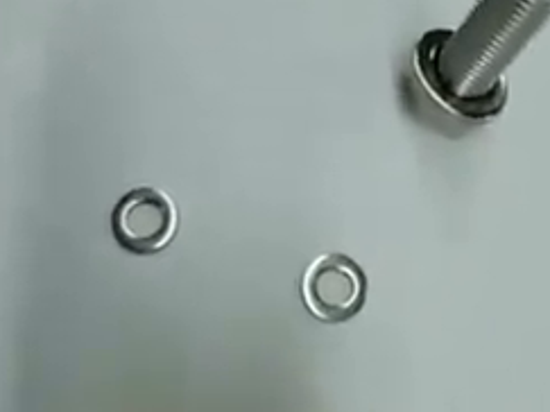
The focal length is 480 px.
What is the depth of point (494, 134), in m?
0.144
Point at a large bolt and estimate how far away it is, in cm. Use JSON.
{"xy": [456, 69], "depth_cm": 12.3}
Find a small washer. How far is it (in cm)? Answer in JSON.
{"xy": [145, 195], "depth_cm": 13.8}
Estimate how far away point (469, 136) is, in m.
0.143
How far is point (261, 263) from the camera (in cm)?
13.3
